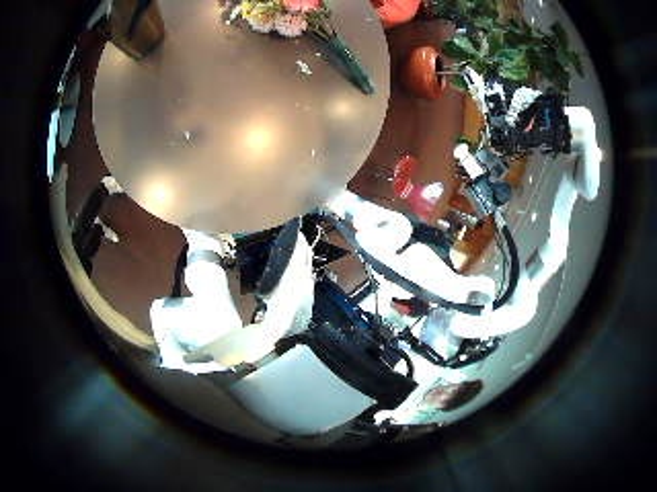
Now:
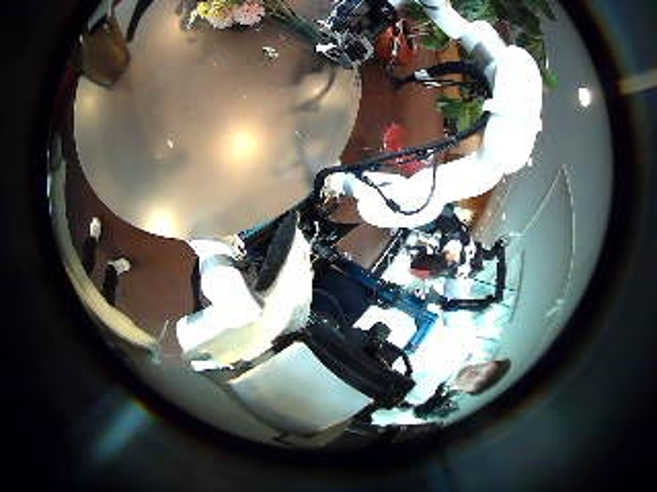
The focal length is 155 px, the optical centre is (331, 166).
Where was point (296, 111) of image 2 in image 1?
[317, 130]
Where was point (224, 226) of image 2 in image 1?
[223, 223]
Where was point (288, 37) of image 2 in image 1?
[324, 57]
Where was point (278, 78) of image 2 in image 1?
[306, 95]
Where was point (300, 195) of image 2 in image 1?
[301, 211]
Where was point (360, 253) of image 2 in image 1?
[345, 279]
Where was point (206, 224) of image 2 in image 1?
[205, 216]
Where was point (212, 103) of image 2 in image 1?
[238, 104]
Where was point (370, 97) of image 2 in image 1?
[390, 126]
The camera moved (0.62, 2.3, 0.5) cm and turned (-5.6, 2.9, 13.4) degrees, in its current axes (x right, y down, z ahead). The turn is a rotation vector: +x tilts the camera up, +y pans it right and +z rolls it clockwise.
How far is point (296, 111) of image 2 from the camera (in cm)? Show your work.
Same point in image 1: (317, 130)
Lens distortion: small
With the camera's turn undone = (317, 130) rotated by (5.6, -2.9, -13.4) degrees = (299, 119)
Shift in y = 119 - 111 = 8 px, too small to triangulate
Estimated depth: about 39.2 cm
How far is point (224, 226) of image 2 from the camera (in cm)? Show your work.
Same point in image 1: (223, 223)
Lens distortion: too large to triangulate
Estimated depth: about 30.8 cm
